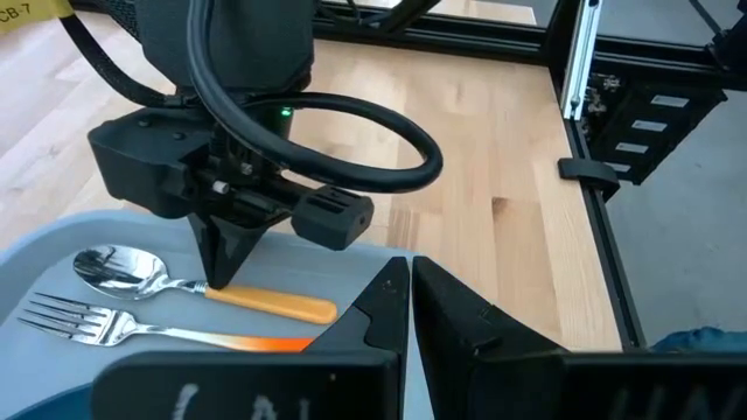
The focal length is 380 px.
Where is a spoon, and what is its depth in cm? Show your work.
Position in the image: (120, 270)
Edge pixels: (73, 264), (335, 307)
Span in pixels = √((335 - 73)² + (307 - 264)²) = 266 px
Actual span ≈ 19.7 cm
Distance = focal length · actual span / span in pixels = 380 · 19.7 / 266 = 28.1 cm
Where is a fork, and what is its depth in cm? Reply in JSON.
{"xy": [89, 324], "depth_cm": 26.6}
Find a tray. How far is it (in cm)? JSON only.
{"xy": [50, 365], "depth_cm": 25.0}
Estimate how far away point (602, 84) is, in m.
0.523
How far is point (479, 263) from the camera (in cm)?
31.6
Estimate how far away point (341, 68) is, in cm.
48.0
